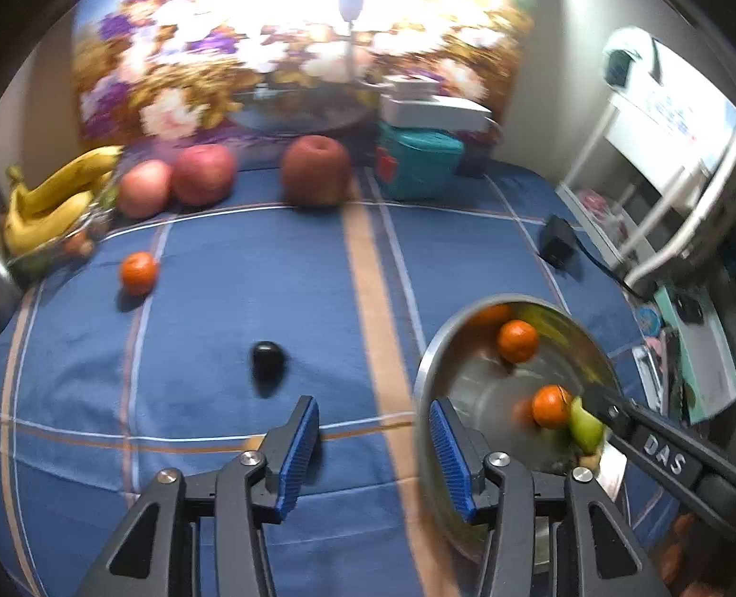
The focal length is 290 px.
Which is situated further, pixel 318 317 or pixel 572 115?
pixel 572 115

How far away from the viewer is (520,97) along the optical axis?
0.367m

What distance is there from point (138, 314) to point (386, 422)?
0.230 metres

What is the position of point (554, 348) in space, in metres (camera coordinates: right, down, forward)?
(0.186, 0.046, 0.244)

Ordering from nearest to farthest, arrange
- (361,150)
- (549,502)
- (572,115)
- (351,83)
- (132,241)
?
(549,502), (132,241), (351,83), (361,150), (572,115)

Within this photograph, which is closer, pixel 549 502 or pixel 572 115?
pixel 549 502

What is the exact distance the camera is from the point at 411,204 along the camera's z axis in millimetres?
327

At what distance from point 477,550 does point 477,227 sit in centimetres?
32.7

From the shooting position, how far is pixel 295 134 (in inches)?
12.22

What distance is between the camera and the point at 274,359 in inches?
7.33

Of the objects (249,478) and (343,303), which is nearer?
(249,478)

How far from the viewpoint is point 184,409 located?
168 millimetres

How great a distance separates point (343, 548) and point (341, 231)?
269 mm

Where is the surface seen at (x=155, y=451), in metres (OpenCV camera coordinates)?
(-0.154, 0.104, 0.145)

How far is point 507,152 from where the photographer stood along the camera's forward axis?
18.13 inches

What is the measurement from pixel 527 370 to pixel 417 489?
0.147 meters

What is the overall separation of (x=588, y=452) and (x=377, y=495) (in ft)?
0.627

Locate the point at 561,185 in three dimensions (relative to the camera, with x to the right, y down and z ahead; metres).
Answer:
(0.419, -0.259, 0.503)

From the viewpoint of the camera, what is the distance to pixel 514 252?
321 mm

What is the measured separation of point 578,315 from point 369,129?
1.134ft

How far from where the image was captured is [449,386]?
0.211 m

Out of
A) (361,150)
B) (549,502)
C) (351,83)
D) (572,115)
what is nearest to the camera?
(549,502)

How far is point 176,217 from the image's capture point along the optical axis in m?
0.264
